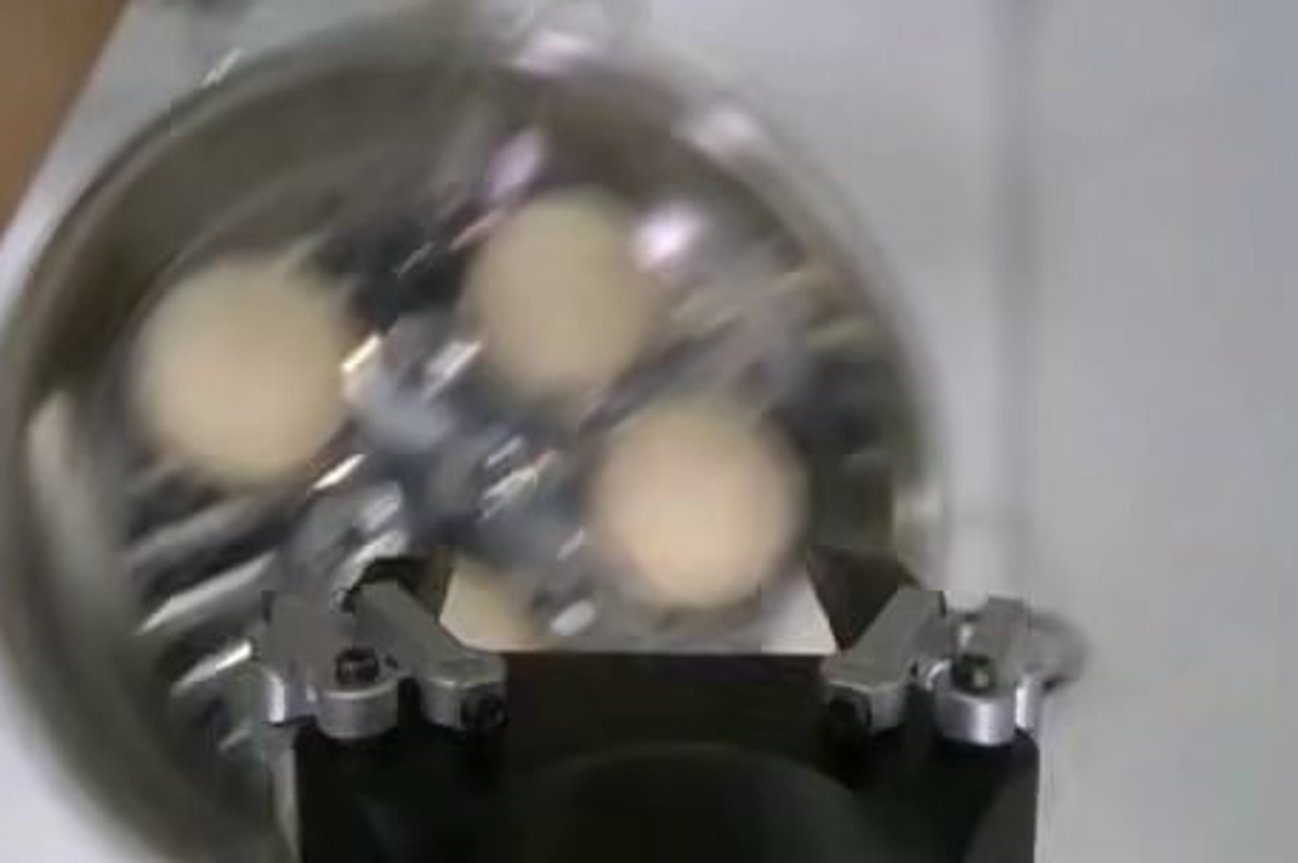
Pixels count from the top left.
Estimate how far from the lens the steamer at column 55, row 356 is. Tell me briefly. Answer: Estimated at 11.4 inches.
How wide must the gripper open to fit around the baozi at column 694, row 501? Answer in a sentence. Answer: I'd say 2.7 inches.
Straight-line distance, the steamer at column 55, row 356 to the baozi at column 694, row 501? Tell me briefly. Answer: About 8.3 inches.
